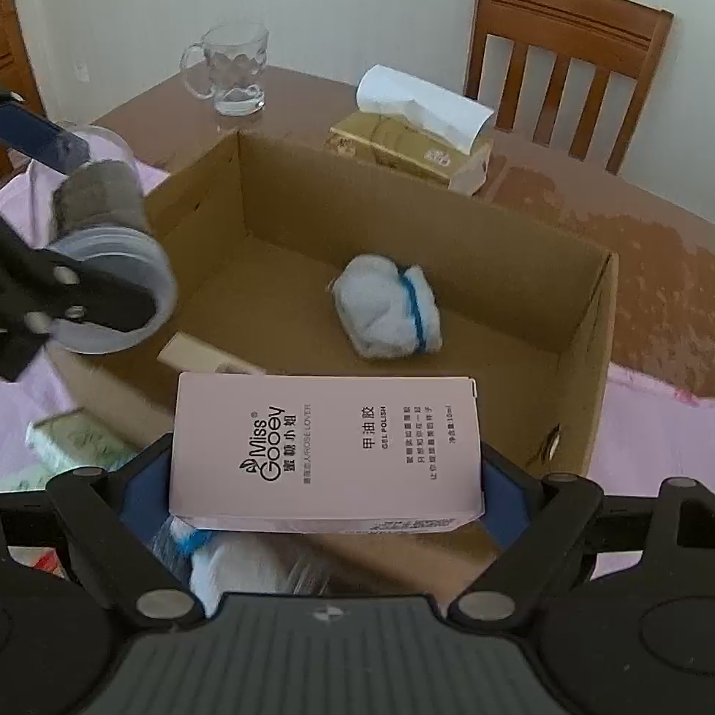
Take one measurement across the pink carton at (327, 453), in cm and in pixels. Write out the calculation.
Actual size ≈ 7.1 cm
Edge pixels: (173, 451), (480, 456)
Size in the image = √((480 − 173)² + (456 − 451)²) = 307 px
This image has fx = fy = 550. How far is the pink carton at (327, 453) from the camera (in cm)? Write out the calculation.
Depth = focal length × actual size ÷ size in the image = 550 × 7.1 ÷ 307 = 12.7 cm
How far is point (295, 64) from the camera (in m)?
1.28
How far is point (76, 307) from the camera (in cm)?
15.3
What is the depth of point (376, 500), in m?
0.12
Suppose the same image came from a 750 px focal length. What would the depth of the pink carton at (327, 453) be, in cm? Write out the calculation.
Depth = focal length × actual size ÷ size in the image = 750 × 7.1 ÷ 307 = 17.3 cm
